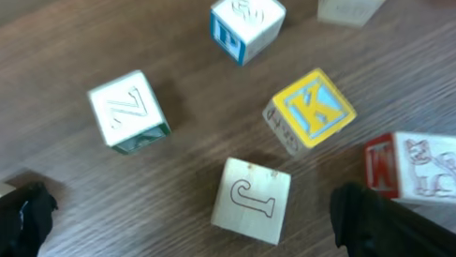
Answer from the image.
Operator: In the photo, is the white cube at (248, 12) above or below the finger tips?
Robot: The white cube at (248, 12) appears above the finger tips in the photo.
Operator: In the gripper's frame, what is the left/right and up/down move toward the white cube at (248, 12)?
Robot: It's 30 mm right and 36 mm up in the gripper's frame.
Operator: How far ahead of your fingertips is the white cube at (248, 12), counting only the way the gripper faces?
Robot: Around 99 mm to go.
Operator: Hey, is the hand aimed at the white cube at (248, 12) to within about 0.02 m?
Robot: no
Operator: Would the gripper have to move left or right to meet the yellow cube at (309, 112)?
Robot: From what I can see, right.
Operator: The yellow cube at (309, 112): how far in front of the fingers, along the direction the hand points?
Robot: 56 mm or so.
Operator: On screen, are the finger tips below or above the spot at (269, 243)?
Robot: The finger tips appear above the spot at (269, 243) in the photo.
